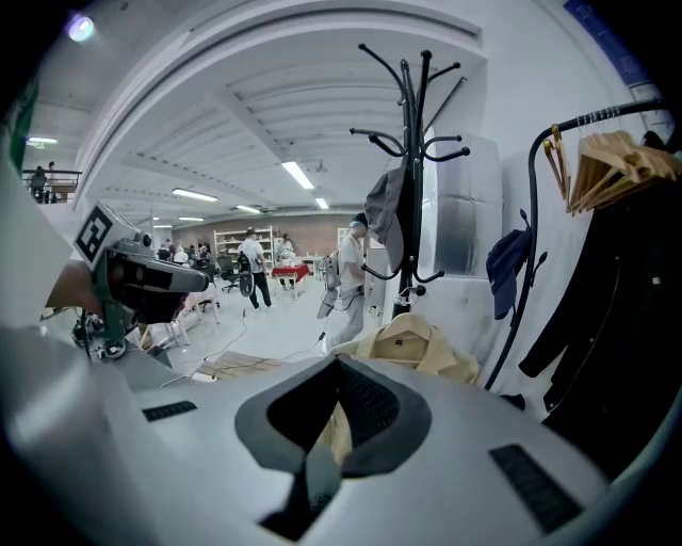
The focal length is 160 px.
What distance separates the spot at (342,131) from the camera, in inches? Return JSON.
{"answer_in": 67.7}
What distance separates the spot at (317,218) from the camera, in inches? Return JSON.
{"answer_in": 189.1}
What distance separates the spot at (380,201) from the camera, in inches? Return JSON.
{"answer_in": 16.3}
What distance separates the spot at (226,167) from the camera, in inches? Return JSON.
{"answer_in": 91.5}
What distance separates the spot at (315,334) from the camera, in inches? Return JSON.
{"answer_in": 91.1}
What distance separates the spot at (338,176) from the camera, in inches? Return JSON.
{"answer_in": 126.7}
